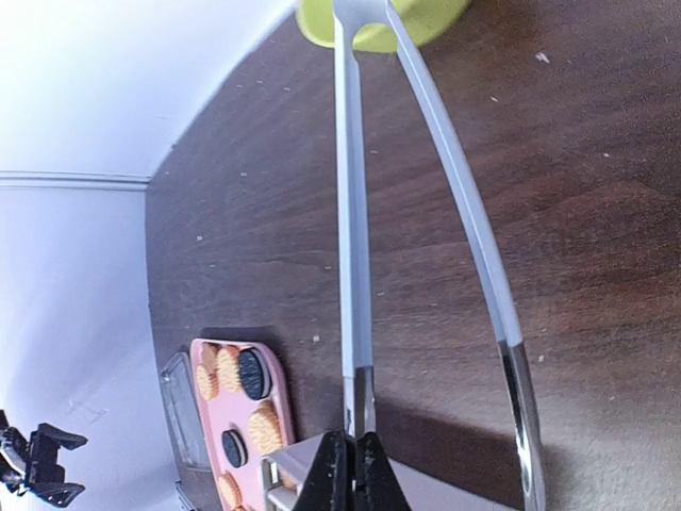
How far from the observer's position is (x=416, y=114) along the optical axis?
0.621 ft

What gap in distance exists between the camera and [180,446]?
562 mm

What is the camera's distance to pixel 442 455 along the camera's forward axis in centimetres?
17.6

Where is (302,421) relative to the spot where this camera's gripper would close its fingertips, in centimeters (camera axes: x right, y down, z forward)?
(-3.7, 8.3, 18.0)

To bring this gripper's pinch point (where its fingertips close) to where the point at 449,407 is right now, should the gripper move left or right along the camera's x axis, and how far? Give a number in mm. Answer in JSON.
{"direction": "right", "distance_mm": 53}

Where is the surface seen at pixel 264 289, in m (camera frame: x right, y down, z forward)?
(-0.071, 0.032, 0.310)

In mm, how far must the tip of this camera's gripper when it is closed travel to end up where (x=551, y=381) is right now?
99

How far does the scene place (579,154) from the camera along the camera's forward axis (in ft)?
0.41

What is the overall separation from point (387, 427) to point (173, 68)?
0.45 meters

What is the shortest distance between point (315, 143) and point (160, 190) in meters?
0.48

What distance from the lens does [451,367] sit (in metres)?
0.17

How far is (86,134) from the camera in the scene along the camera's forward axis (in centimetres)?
47.9

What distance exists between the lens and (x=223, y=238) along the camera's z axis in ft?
1.23

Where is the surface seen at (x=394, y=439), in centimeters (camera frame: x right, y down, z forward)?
(3.0, 11.5, 20.2)

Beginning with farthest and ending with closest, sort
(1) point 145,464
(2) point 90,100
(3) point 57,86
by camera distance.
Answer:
(1) point 145,464 > (2) point 90,100 > (3) point 57,86

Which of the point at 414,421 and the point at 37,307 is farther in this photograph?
the point at 37,307

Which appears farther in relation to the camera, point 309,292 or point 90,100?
point 90,100

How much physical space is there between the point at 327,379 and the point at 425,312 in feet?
0.33

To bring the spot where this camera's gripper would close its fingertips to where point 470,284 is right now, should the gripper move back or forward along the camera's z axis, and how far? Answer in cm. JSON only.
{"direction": "forward", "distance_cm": 7.5}

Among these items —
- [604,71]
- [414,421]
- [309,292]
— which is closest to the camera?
[604,71]

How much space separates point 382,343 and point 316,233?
9.1 cm

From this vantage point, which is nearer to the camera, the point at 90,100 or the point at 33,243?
the point at 90,100

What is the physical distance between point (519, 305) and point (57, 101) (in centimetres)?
58.4

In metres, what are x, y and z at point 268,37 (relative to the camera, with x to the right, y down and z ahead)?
(-0.078, -0.217, 0.316)

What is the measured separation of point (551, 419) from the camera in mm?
133

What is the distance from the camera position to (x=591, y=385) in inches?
4.76

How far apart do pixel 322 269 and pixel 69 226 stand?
70.7 centimetres
